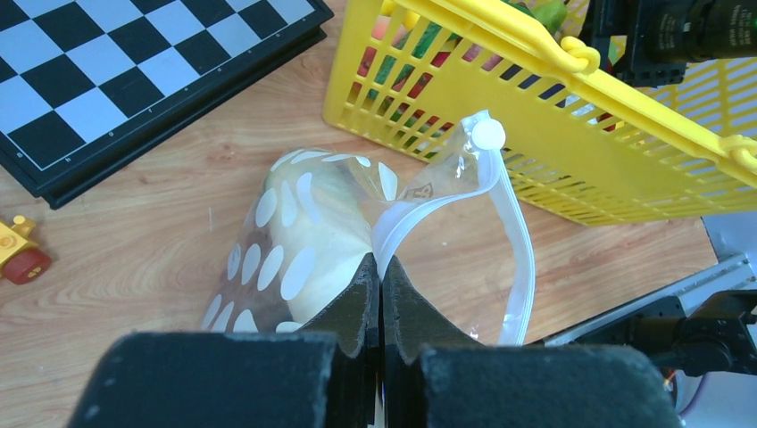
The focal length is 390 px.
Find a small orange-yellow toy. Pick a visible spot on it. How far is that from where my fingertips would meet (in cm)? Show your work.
Where the fingertips would meet: at (381, 263), depth ≈ 14.9 cm
Small orange-yellow toy: at (24, 262), depth ≈ 28.3 cm
Ahead = object depth - fingertip depth = 28.3 - 14.9 = 13.4 cm
Right of the fingertips ≈ -26.6 cm
Down from the fingertips ≈ 1.6 cm
Total distance = sqrt(ahead^2 + right^2 + down^2) = sqrt(13.4^2 + (-26.6)^2 + 1.6^2) = 29.8 cm
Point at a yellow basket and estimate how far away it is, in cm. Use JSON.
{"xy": [650, 168], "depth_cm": 31.9}
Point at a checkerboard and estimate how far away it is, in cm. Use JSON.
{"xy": [119, 67], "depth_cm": 32.1}
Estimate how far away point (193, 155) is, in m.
0.363
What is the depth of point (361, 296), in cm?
10.0
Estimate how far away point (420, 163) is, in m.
0.449
